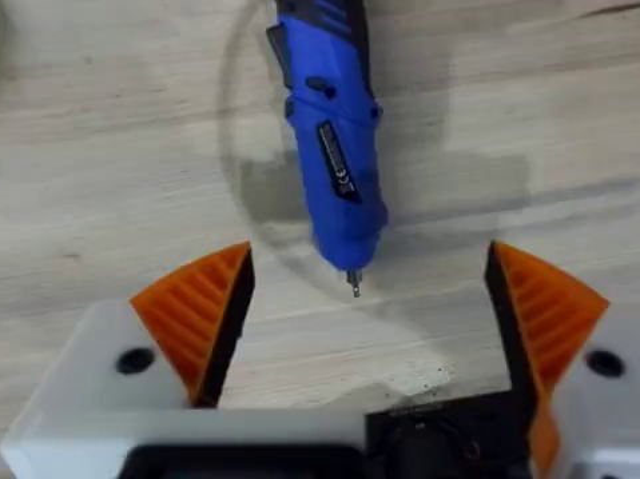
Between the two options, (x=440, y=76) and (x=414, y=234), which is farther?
(x=414, y=234)

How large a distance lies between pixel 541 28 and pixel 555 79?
1.30 inches

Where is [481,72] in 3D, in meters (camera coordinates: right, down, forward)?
(0.103, -0.106, 0.302)

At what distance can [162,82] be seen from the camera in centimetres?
30.2

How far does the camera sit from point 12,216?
33.0 centimetres

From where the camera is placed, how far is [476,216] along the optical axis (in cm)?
33.5

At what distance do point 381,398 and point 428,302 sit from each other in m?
0.091

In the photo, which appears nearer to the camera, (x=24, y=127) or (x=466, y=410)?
(x=24, y=127)

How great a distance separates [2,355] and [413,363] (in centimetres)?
29.8

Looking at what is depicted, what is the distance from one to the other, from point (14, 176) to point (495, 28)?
12.35 inches

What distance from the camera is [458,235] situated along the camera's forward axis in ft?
1.114

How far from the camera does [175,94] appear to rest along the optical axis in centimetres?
30.5

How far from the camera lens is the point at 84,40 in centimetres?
29.4

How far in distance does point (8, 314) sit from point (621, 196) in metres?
0.436

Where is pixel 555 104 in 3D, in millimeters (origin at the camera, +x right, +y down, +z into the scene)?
(154, -89, 309)

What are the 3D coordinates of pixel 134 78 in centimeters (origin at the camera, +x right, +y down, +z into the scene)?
(-11.1, -9.7, 30.1)

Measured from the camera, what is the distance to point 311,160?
0.281 meters

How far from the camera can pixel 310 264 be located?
1.134ft

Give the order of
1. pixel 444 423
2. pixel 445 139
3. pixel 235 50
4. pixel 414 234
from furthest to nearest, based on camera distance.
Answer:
pixel 444 423 > pixel 414 234 > pixel 445 139 > pixel 235 50

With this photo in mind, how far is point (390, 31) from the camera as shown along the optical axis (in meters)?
0.293

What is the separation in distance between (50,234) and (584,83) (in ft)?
1.190

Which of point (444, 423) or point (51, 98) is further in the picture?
point (444, 423)

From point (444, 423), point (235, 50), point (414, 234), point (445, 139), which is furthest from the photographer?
point (444, 423)
